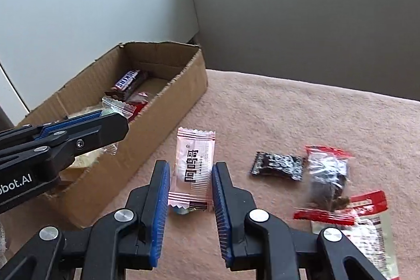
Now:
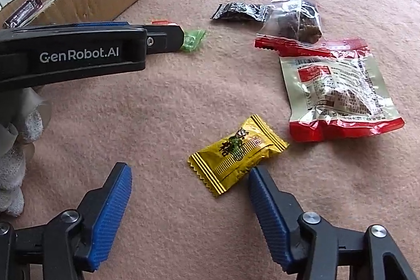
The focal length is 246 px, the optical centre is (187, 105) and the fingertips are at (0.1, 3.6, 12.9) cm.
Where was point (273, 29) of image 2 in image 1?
[308, 192]
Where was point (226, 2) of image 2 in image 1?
[263, 147]
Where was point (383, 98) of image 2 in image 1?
[389, 256]
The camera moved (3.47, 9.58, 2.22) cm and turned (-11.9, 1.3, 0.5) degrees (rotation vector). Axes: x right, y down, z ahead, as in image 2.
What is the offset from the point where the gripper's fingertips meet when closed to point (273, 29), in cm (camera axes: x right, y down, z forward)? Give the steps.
Same point in image 1: (308, 192)
Lens distortion: too large to triangulate
Depth ≈ 16.9 cm
Right of the camera ≈ 6.4 cm
Down from the camera ≈ -5.6 cm
Offset = (right, down, depth) - fingertips = (6.4, -5.6, 16.9) - (0.1, 3.6, 12.9) = (6.3, -9.2, 4.0) cm
Between the fingers? no
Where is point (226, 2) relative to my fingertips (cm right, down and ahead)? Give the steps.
Same point in image 1: (263, 147)
Lens distortion: too large to triangulate
Depth ≈ 23.4 cm
Right of the camera ≈ 4.0 cm
Down from the camera ≈ -10.5 cm
Offset = (right, down, depth) - fingertips = (4.0, -10.5, 23.4) - (0.1, 3.6, 12.9) = (3.9, -14.1, 10.5) cm
Between the fingers? no
